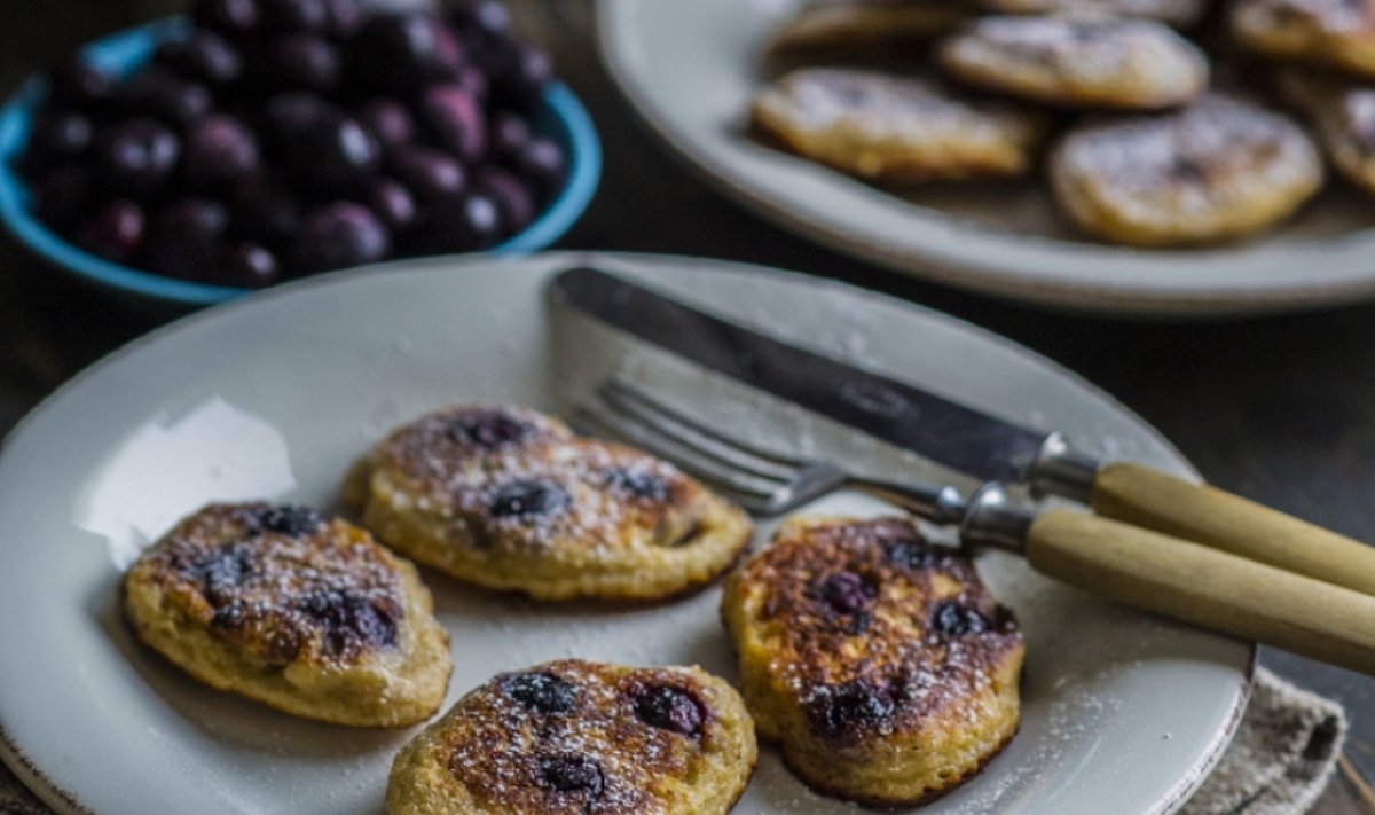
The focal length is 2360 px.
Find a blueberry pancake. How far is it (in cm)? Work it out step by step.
Position in the image: (542, 507)
Endpoints: (355, 471), (743, 548)
Apparent size = sqrt((743 - 355)^2 + (548 - 471)^2) = 396 px
True size: about 7.7 cm
Distance from the camera = focal length * true size / apparent size = 2360 * 7.7 / 396 = 45.9 cm
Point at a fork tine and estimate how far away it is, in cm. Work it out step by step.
Position in the image: (680, 454)
Endpoints: (578, 408), (772, 493)
Apparent size = sqrt((772 - 578)^2 + (493 - 408)^2) = 212 px
True size: about 4.5 cm
Distance from the camera = focal length * true size / apparent size = 2360 * 4.5 / 212 = 50.1 cm
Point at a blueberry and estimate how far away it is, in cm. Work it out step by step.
Position in the image: (351, 620)
Endpoints: (301, 603), (394, 635)
Apparent size = sqrt((394 - 301)^2 + (635 - 603)^2) = 98 px
True size: about 1.8 cm
Distance from the camera = focal length * true size / apparent size = 2360 * 1.8 / 98 = 43.3 cm
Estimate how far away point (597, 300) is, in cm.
52.7
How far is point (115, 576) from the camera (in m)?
0.44
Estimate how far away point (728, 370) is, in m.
0.52
